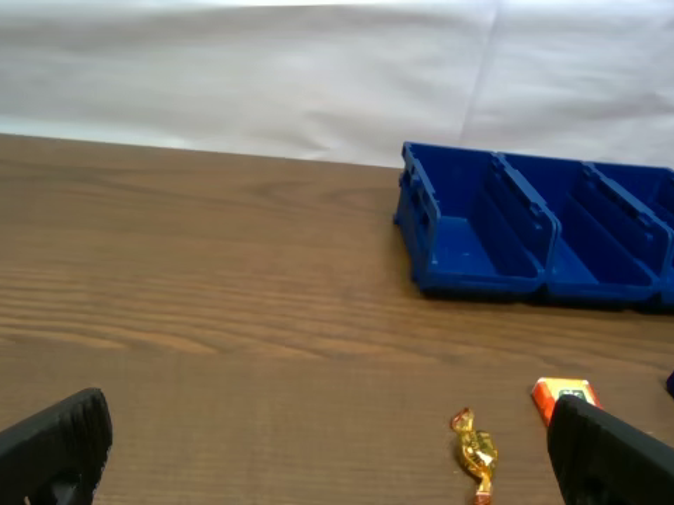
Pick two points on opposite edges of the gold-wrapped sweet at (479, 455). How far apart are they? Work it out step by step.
Real span ≈ 2.2 cm
Opposite edges: (459, 463), (494, 450)
Span in pixels = √((494 - 459)² + (463 - 450)²) = 37 px
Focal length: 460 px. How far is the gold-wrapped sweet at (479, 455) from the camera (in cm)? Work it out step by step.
Depth = focal length · real span / span in pixels = 460 · 2.2 / 37 = 27.4 cm
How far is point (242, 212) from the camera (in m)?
0.48
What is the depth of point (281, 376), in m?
0.31
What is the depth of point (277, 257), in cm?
41.9
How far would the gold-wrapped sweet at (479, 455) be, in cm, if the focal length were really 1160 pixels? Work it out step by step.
Depth = focal length · real span / span in pixels = 1160 · 2.2 / 37 = 69.0 cm
